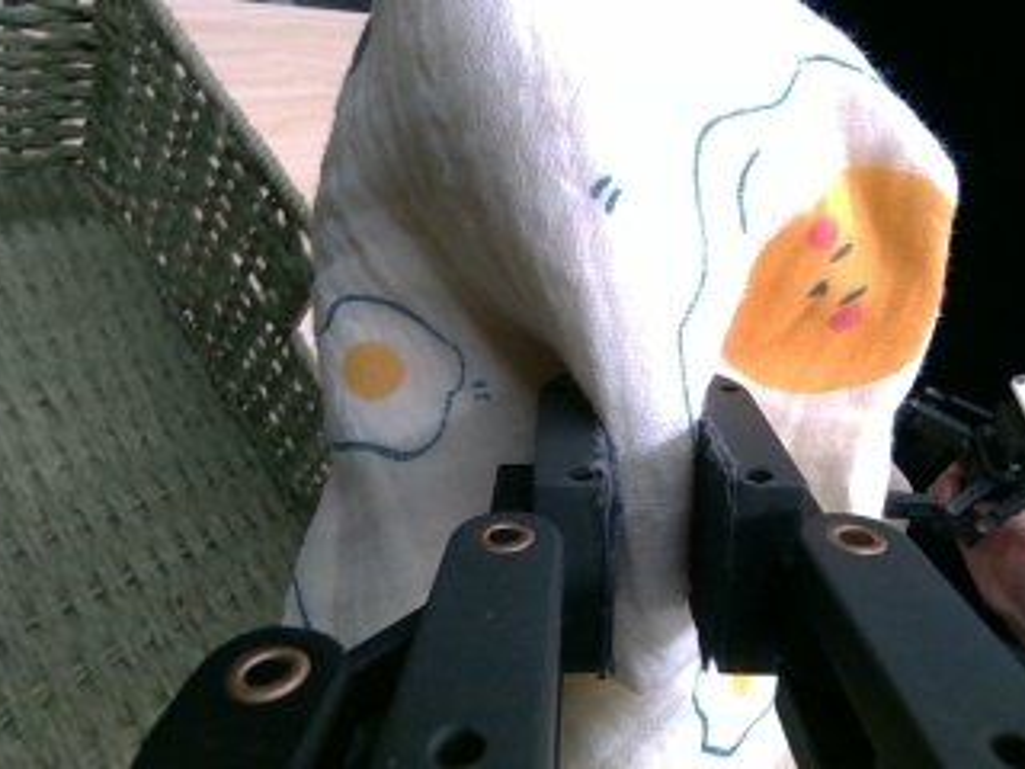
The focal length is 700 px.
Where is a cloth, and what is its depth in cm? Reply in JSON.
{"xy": [639, 190], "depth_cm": 8.7}
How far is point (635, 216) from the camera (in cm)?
8.7
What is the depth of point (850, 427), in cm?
11.9
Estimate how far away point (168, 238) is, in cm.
29.5
